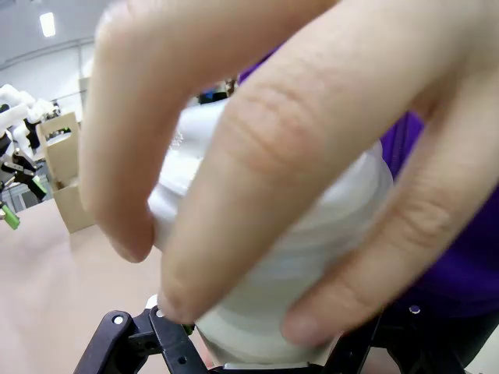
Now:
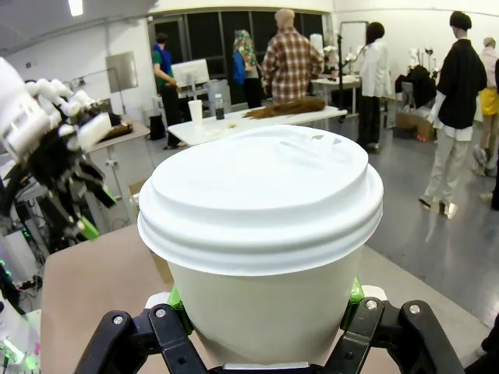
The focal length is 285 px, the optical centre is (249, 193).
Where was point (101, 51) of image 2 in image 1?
[74, 72]
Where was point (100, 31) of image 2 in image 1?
[73, 53]
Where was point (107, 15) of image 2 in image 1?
[79, 36]
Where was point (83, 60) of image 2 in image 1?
[57, 82]
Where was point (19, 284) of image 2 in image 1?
out of view
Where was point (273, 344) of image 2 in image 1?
moved
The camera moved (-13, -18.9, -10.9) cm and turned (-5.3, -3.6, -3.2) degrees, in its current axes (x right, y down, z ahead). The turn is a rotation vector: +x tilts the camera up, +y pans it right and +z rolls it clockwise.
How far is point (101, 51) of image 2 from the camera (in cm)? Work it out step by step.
In image 1: (74, 72)
Lens distortion: too large to triangulate
Estimated depth ≈ 499.4 cm
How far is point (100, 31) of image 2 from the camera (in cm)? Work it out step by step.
In image 1: (73, 53)
Lens distortion: too large to triangulate
Estimated depth ≈ 480.3 cm
